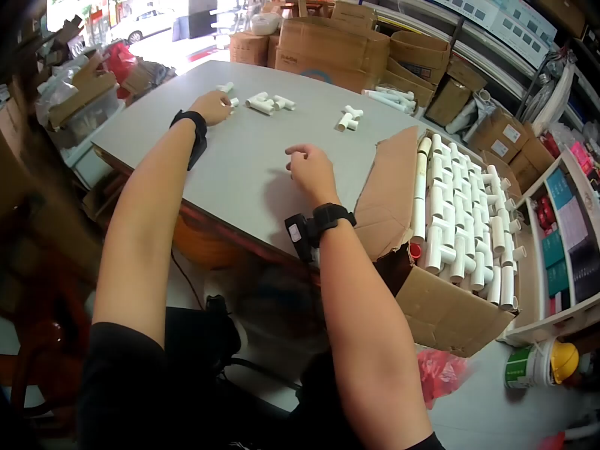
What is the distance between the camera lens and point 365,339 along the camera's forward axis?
19.7cm

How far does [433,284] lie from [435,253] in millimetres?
46

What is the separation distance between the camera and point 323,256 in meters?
0.283

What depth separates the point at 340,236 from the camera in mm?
277

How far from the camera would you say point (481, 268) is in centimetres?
27.5

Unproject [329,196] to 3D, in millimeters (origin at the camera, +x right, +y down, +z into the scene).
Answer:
(39, -39, 308)

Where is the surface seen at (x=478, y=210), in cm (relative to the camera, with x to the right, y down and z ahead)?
(33.9, -2.9, 34.5)

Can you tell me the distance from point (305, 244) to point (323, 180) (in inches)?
3.79

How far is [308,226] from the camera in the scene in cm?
32.4

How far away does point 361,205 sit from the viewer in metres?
0.412

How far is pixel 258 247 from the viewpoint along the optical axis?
0.381 meters

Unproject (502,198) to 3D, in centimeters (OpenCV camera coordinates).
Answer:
(43.6, -5.8, 35.3)

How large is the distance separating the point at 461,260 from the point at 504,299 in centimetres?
10.9

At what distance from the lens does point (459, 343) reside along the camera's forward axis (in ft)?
0.923

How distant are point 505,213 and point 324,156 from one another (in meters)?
0.389

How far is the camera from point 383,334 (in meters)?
0.197

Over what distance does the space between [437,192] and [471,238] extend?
0.103m

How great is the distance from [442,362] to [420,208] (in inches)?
33.50
